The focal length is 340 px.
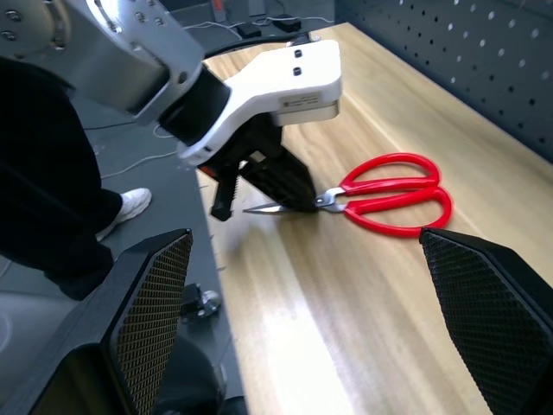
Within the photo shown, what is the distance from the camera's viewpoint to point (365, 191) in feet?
0.93

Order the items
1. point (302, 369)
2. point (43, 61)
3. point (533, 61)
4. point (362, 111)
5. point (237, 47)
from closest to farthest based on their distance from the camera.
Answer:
point (43, 61)
point (302, 369)
point (533, 61)
point (362, 111)
point (237, 47)

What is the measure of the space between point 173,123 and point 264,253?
4.61 inches

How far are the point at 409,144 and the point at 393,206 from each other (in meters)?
0.08

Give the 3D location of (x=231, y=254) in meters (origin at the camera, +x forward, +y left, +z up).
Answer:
(0.264, 0.032, -0.037)

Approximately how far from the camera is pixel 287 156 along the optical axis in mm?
247

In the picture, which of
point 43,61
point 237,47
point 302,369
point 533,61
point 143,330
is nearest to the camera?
point 143,330

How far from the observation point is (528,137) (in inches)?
11.57

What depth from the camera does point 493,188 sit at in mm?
269

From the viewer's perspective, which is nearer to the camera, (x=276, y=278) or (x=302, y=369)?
(x=302, y=369)

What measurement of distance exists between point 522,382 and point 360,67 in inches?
16.79

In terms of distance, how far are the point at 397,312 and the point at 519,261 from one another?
0.15m

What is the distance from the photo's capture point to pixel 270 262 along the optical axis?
255 millimetres

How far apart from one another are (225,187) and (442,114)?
0.25m

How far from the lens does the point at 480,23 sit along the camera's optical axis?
306 mm

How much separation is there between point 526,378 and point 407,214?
21.3 cm

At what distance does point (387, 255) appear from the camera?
244 millimetres

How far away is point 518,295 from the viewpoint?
0.07 metres

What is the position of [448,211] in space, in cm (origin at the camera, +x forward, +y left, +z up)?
(25.3, -13.3, -0.3)

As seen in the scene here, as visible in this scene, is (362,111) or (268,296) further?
(362,111)

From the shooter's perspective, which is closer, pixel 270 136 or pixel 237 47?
pixel 270 136

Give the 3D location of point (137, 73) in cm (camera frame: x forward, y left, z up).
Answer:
(17.3, 6.9, 6.9)

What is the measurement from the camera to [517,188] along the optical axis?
26.4 cm
